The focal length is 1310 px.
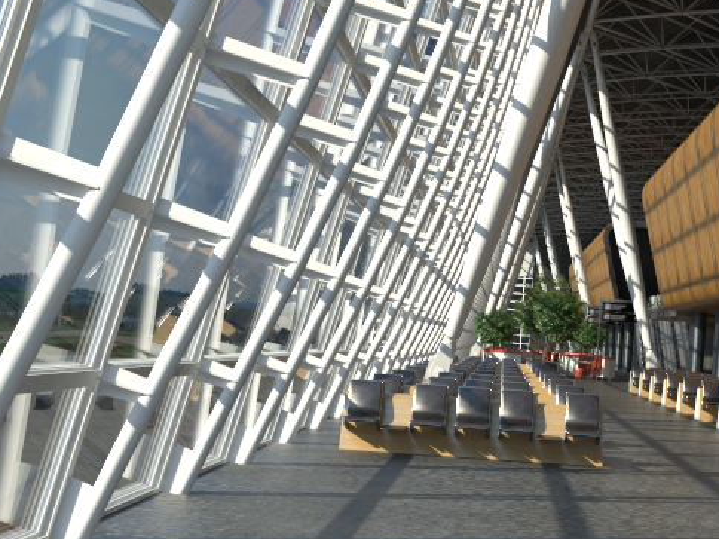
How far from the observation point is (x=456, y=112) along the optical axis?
21956mm

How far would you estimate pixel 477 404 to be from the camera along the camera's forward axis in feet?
52.8

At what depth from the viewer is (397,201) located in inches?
651

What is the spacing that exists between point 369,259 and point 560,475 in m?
7.58

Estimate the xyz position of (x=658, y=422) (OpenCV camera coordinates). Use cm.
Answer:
(608, 310, 2614)

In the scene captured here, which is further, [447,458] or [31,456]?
[447,458]

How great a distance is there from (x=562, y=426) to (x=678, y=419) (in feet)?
41.1

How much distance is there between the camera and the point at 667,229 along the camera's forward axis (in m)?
46.4

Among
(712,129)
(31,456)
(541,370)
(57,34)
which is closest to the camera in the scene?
(57,34)

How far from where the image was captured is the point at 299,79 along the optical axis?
27.7ft

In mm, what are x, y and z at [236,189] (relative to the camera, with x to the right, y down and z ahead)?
(-999, -653, 10919)

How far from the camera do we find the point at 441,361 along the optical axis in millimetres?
23970

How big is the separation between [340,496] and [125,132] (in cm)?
643

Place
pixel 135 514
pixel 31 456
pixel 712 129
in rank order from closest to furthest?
pixel 31 456 → pixel 135 514 → pixel 712 129

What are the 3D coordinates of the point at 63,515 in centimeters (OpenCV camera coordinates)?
(-190, 159, 851)

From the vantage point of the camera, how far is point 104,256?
812 centimetres

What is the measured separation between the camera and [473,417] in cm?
1604

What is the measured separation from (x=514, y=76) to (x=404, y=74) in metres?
13.9

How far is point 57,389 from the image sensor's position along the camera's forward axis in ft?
25.5

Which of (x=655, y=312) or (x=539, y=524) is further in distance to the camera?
(x=655, y=312)

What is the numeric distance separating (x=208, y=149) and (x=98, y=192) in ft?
13.1

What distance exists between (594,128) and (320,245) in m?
45.4

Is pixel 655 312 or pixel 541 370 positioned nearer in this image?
pixel 541 370
